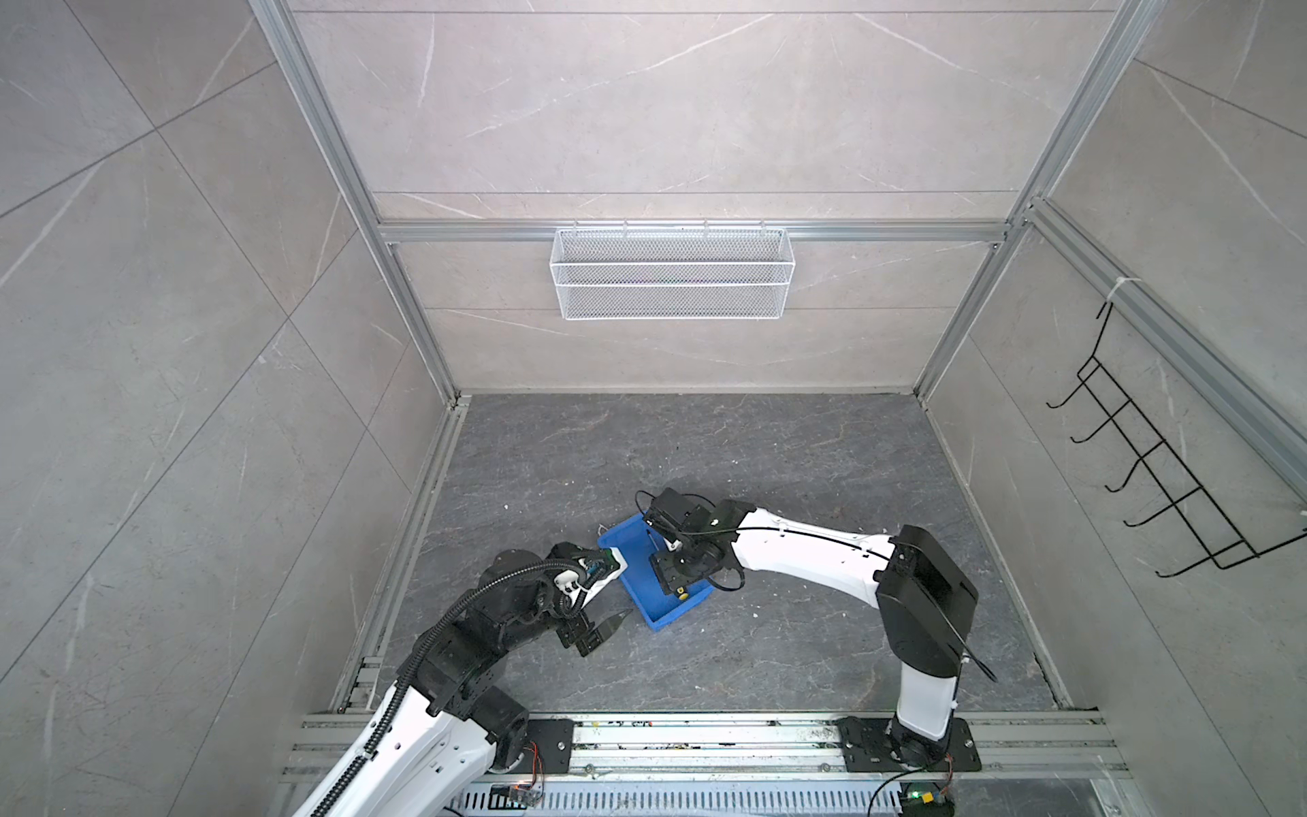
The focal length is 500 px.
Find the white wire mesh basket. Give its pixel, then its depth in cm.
(736, 280), 95.9 cm
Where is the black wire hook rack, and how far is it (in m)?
(1187, 497), 0.640 m
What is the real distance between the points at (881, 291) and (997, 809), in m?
0.911
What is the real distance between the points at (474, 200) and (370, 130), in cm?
17.8
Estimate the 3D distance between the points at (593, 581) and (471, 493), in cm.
56.7
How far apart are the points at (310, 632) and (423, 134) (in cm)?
83.0
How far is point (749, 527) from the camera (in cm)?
60.6
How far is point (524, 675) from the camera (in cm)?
82.1
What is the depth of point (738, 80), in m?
0.761
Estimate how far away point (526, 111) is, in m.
0.793
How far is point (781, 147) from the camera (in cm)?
84.0
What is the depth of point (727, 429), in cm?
116.5
